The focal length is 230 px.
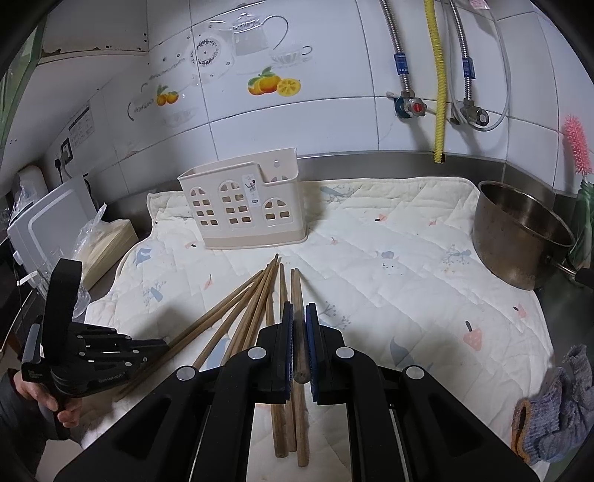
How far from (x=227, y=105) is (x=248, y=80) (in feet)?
0.221

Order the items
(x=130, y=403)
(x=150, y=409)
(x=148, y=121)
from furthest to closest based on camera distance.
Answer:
1. (x=148, y=121)
2. (x=130, y=403)
3. (x=150, y=409)

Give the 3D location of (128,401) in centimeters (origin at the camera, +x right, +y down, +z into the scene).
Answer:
(-18.8, 16.7, 16.2)

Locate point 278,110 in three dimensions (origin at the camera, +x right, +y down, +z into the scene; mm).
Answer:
(-33, -268, 370)

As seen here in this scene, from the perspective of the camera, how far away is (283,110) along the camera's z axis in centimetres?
36.9

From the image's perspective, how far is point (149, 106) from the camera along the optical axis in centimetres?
37.0

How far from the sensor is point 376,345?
0.650ft

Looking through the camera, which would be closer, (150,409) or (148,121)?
(150,409)

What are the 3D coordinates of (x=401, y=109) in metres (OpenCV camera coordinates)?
(0.190, -0.258, 0.323)

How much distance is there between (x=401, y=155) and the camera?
14.39 inches

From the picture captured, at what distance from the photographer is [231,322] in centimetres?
25.0

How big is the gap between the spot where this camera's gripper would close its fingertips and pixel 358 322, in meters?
0.122

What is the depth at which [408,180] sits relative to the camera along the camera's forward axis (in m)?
0.379

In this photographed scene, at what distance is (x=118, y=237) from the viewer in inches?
17.90

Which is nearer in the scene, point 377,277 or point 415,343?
point 415,343

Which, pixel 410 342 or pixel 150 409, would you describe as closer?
pixel 150 409

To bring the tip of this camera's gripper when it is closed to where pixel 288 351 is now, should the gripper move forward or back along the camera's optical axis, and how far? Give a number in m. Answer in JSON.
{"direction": "back", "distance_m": 0.053}

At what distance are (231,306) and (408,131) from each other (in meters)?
0.428

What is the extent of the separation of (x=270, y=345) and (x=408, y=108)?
378 mm

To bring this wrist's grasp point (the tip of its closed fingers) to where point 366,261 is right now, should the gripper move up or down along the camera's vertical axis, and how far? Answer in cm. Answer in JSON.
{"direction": "up", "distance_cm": 2.4}

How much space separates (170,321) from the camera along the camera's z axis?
10.36 inches

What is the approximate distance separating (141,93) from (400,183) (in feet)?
2.023

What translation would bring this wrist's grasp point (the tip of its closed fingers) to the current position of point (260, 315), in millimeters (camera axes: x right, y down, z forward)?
(-42, 35, 122)

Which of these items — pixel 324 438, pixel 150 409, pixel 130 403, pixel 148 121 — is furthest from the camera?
pixel 148 121

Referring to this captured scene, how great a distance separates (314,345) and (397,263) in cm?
24.8

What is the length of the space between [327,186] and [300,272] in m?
0.190

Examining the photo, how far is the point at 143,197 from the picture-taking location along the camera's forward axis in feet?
1.604
